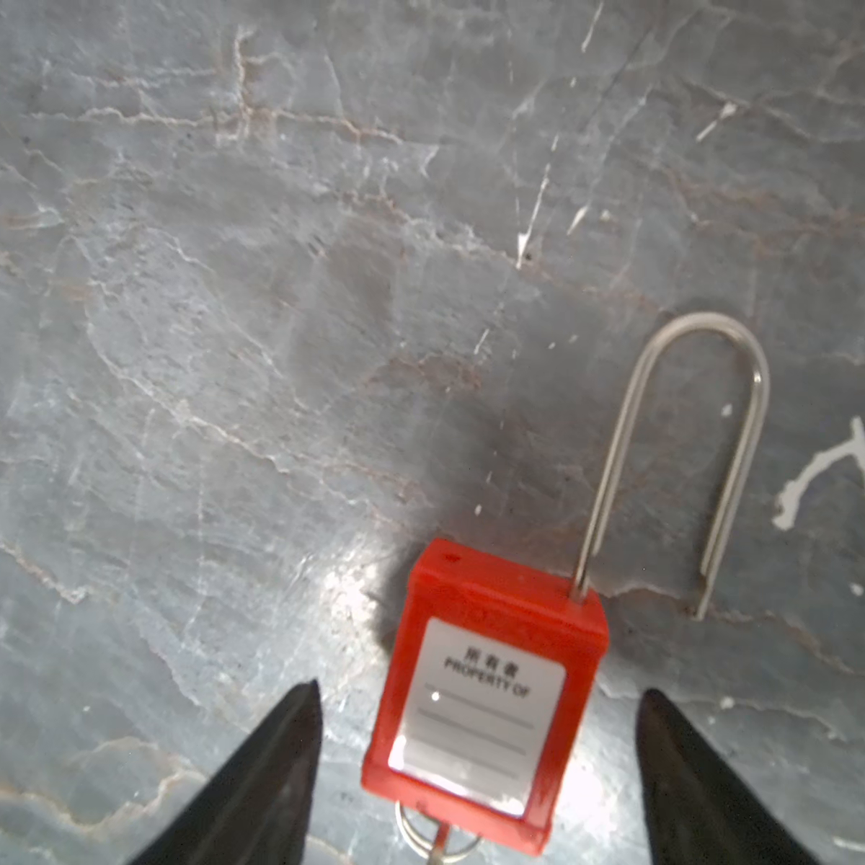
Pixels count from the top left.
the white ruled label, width approx. 0.028 m
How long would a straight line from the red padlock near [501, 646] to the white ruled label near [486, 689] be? approx. 0.009 m
